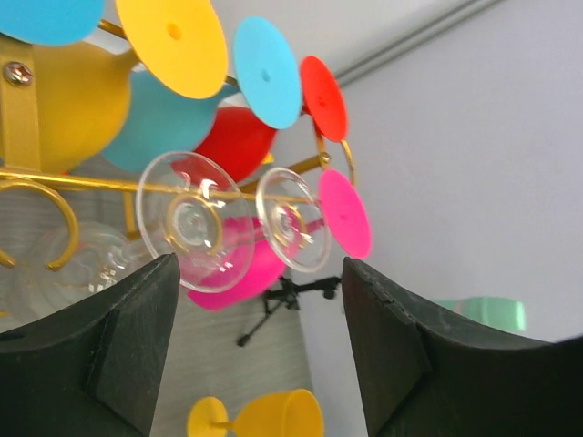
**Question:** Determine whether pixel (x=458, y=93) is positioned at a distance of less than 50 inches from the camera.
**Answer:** yes

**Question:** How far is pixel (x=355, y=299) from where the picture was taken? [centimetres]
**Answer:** 13.0 centimetres

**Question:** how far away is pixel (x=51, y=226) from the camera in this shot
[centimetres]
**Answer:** 44.9 centimetres

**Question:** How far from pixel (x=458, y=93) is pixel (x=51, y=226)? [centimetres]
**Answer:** 67.6 centimetres

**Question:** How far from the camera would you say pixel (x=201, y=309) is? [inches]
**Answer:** 23.6 inches

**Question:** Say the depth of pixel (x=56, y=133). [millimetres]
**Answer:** 237 millimetres

